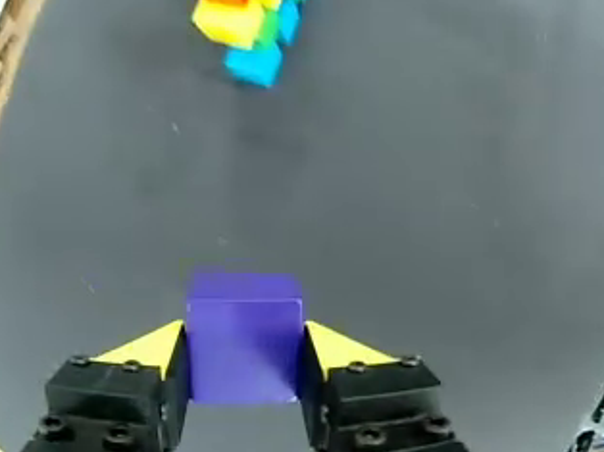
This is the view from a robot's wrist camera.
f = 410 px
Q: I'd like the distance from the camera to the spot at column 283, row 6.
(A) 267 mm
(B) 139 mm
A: A
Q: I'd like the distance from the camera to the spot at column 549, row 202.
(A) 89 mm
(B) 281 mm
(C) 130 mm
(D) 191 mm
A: B
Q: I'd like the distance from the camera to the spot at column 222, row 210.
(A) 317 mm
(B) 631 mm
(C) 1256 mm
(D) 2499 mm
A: A
